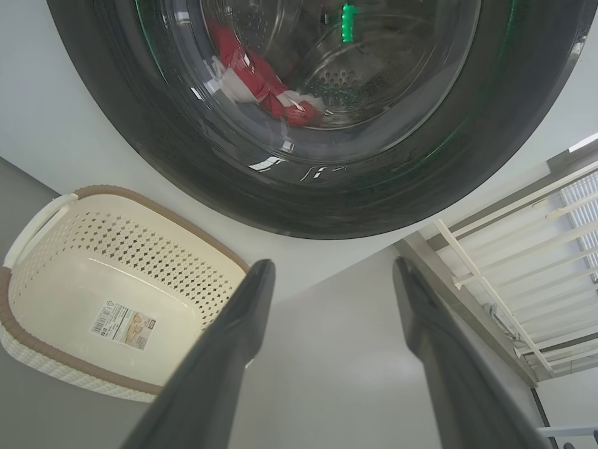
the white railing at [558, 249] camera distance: 1437 millimetres
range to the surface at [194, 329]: 548 millimetres
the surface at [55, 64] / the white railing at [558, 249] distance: 2007 millimetres
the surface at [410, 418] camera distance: 859 millimetres
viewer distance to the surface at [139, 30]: 305 millimetres
